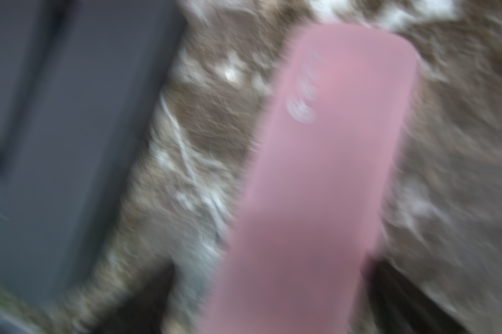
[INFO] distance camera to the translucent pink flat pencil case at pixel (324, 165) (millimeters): 105
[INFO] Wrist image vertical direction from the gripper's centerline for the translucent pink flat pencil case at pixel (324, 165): up
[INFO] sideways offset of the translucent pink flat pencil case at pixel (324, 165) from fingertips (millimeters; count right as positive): 25
